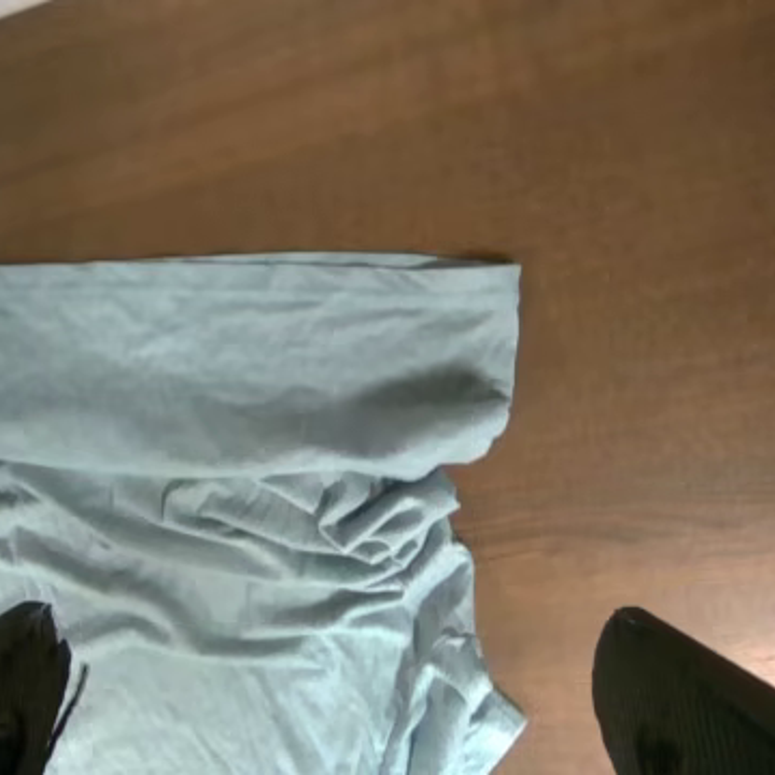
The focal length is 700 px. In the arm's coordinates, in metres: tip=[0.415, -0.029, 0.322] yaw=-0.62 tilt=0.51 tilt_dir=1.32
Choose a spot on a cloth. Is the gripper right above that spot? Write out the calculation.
Cloth: pixel (153, 438)
Spot straight below the gripper: (437, 466)
Error right in the picture ≈ -0.183 m
Error up in the picture ≈ 0.014 m
Picture right, in the arm's axes = (cos(yaw), sin(yaw)) = (cos(-0.62), sin(-0.62)) = (0.814, -0.581)
Picture up, in the arm's axes = (-sin(yaw), cos(yaw)) = (0.581, 0.814)
Move = error right × picture right + error up × picture up = -0.183 × (0.814, -0.581) + 0.014 × (0.581, 0.814) = (-0.141, 0.118) m
Target = tip + move = (0.415, -0.029) + (-0.141, 0.118) = (0.274, 0.089) m
Length of the move = √((-0.141)² + 0.118²) = 0.184 m
Lined up (within 0.02 m)? 0.184 ≥ 0.02, so no
